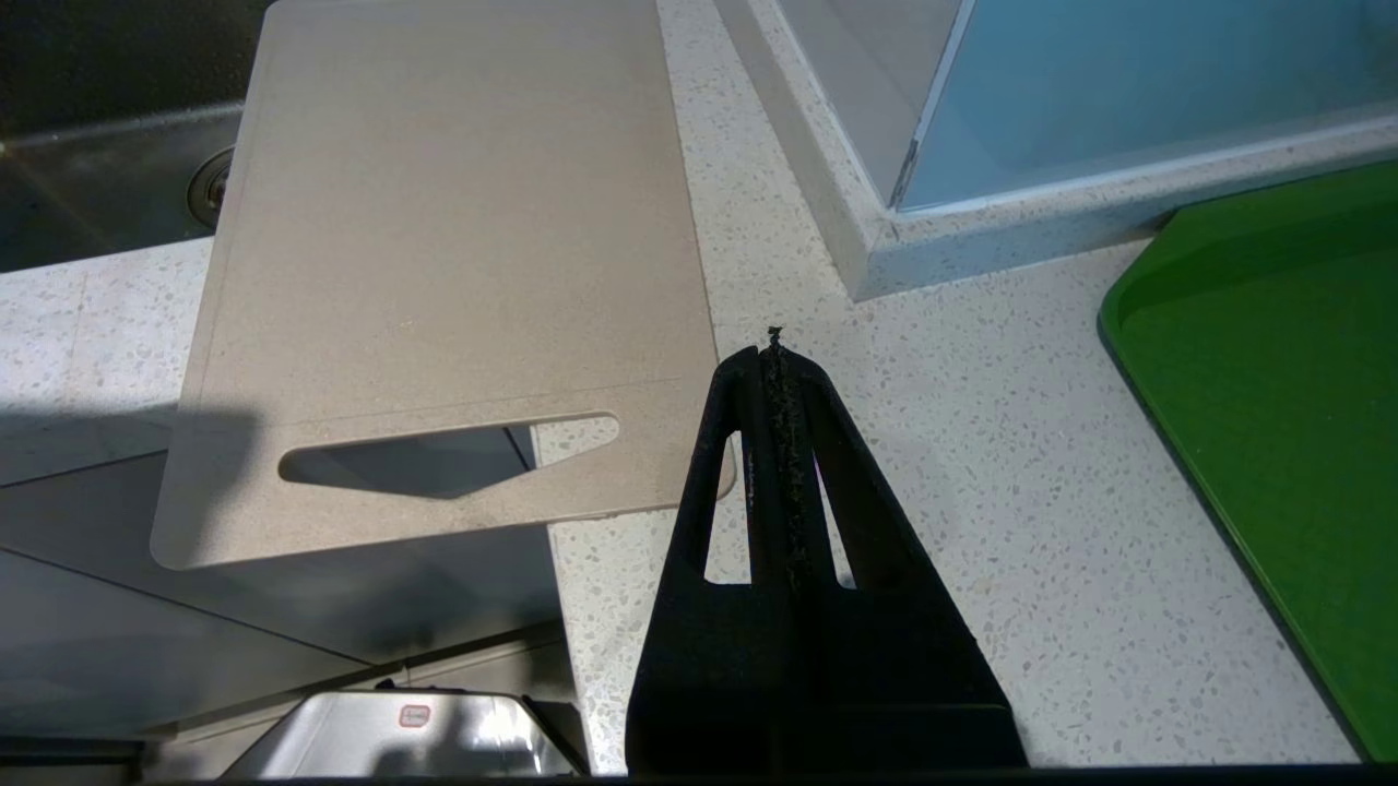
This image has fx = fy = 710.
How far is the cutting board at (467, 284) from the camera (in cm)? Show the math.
True size ~ 25.2 cm
Edges: (206, 284), (703, 284)
Size in pixels = 703 - 206 = 497 px
Distance = focal length * true size / size in pixels = 710 * 25.2 / 497 = 36.0 cm
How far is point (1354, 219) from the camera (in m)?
0.371
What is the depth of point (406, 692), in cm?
84.0
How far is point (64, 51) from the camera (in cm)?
63.5
